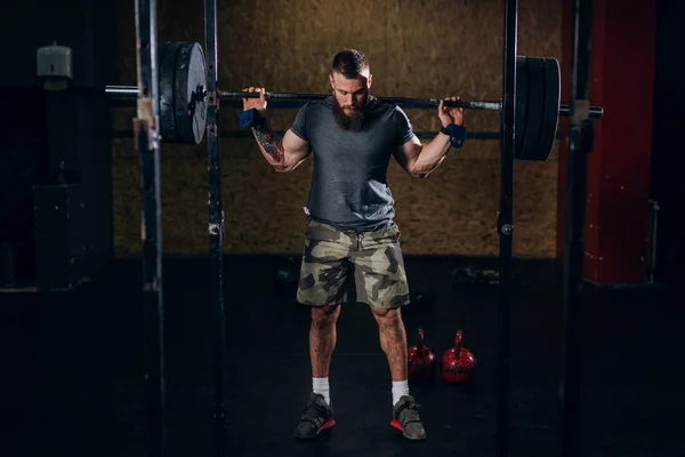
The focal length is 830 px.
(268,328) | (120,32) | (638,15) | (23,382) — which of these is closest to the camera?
(23,382)

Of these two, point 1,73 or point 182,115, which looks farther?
point 1,73

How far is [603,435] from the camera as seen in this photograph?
2836 millimetres

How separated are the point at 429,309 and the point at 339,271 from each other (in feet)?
6.26

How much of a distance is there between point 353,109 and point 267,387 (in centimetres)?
125

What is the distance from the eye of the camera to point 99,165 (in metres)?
5.78

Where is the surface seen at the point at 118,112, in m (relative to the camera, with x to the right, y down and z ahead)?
(-1.64, -0.85, 6.06)

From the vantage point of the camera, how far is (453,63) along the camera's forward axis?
605 centimetres

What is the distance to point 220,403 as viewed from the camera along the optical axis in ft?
8.25

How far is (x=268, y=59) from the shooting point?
607 cm

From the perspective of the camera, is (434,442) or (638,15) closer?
(434,442)

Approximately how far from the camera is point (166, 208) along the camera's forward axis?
20.1ft

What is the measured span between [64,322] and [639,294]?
3.28 m

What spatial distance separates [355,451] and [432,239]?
11.8 feet

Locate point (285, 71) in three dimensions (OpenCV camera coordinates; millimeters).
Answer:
(-414, -1151, 6062)

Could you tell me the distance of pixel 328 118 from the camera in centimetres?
275

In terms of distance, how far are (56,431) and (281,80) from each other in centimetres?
371

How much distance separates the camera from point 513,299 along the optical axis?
4.87 meters

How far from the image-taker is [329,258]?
2.80 meters

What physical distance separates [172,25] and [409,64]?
1740mm

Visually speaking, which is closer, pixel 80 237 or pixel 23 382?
pixel 23 382

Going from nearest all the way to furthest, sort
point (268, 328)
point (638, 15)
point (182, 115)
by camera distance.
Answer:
point (182, 115), point (268, 328), point (638, 15)

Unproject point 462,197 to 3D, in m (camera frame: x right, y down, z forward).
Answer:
(0.89, -0.23, 6.14)
